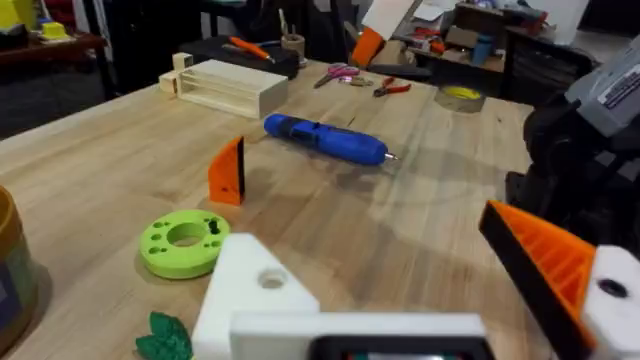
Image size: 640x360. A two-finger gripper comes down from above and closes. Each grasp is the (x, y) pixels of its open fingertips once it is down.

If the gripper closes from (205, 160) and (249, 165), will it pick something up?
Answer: Yes

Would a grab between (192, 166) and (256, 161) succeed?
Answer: No

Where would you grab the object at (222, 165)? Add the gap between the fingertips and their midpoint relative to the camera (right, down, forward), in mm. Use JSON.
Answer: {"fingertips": [[204, 158], [251, 165]], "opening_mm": 57, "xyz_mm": [-105, -26, 430]}

